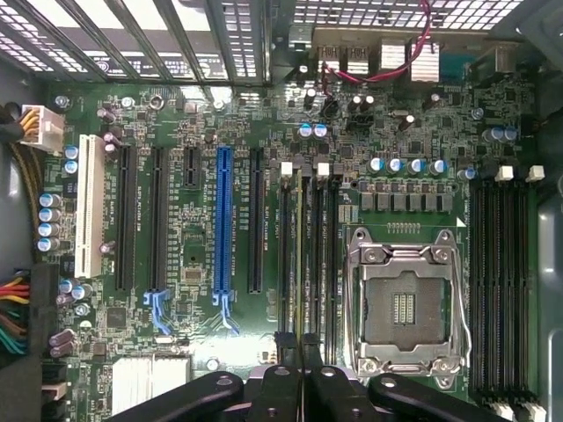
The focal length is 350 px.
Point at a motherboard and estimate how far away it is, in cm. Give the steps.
Location: (286, 243)
Edge pixels: (42, 253), (532, 243)
Size in pixels = sqrt((532 - 42)^2 + (253 - 243)^2) = 490 px
Real size: about 31.7 cm
Depth = focal length * real size / size in pixels = 350 * 31.7 / 490 = 22.6 cm
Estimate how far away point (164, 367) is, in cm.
21.1
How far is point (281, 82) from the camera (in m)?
0.227
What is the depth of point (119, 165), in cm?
21.8
